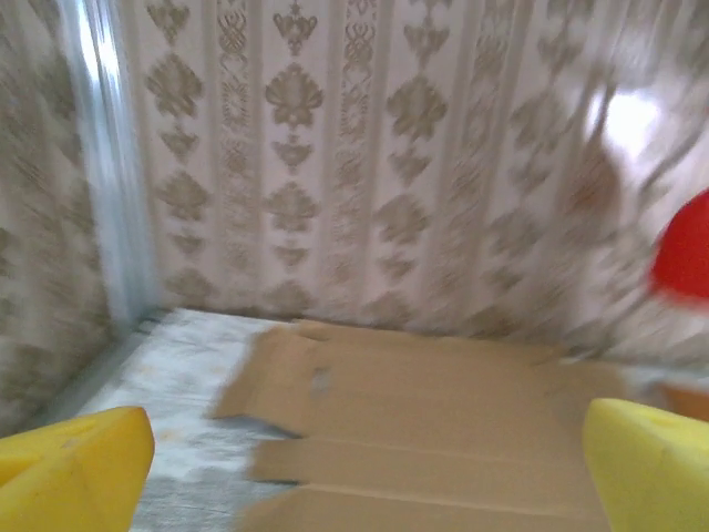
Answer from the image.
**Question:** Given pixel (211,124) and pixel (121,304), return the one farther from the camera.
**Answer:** pixel (121,304)

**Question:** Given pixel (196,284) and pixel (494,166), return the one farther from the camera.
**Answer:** pixel (196,284)

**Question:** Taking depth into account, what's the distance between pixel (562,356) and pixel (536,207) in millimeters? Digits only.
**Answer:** 201

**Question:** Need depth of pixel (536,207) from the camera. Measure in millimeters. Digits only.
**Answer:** 524

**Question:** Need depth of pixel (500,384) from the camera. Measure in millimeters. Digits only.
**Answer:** 505

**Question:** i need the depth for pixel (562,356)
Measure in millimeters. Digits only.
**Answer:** 565

